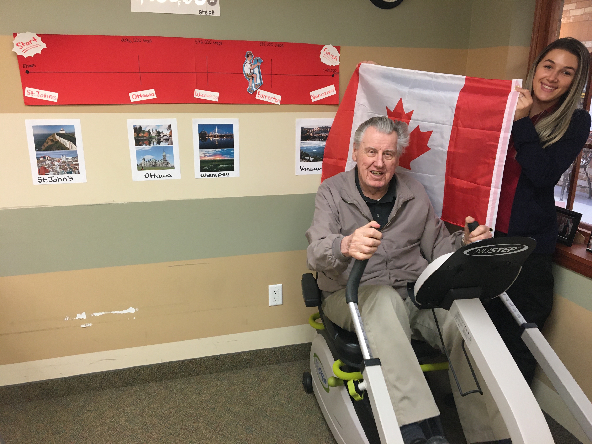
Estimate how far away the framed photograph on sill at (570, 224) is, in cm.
187.3
